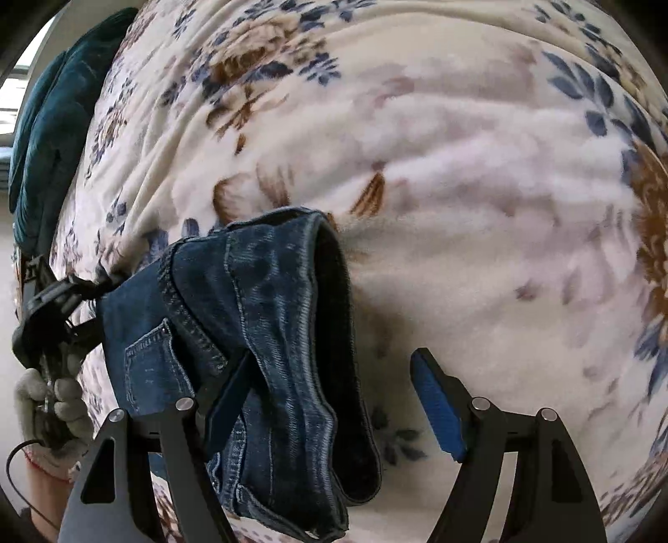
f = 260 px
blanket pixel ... 459,209
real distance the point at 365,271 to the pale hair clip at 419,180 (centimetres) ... not in view
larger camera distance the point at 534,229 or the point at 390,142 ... point at 390,142
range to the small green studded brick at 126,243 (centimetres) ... can't see any small green studded brick
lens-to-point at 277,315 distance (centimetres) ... 8.5
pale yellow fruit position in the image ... not in frame
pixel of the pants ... 259,334
